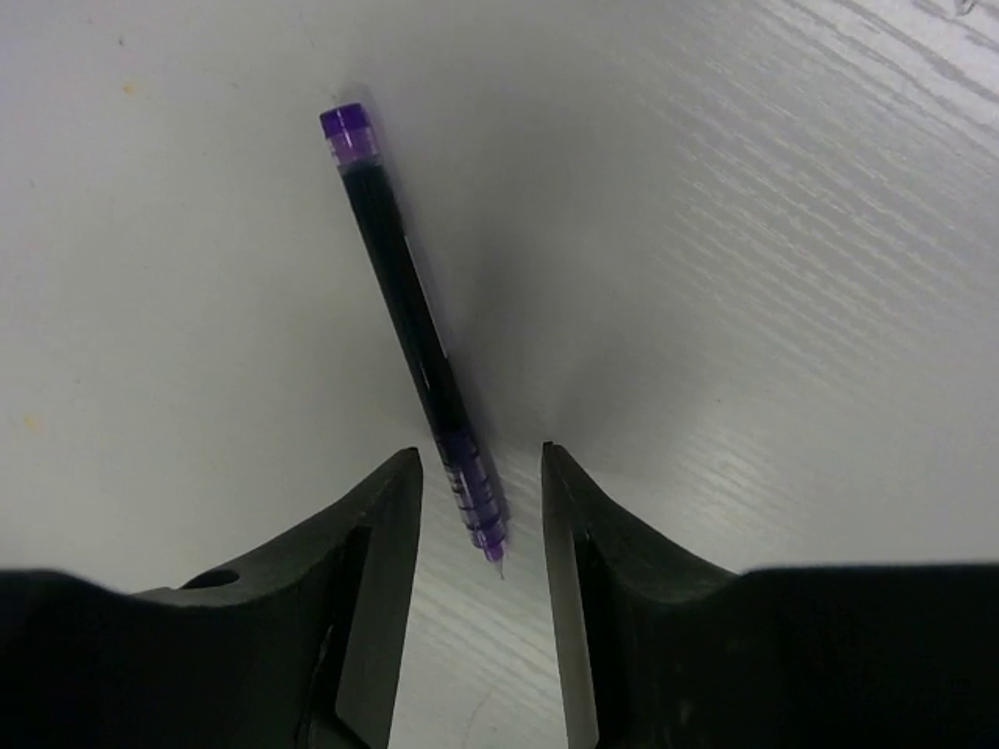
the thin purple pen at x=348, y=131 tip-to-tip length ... 0.120 m
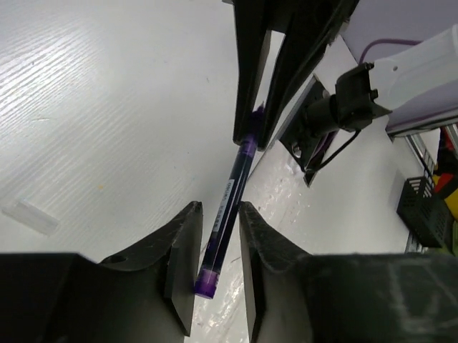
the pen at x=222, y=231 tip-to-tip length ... 0.101 m
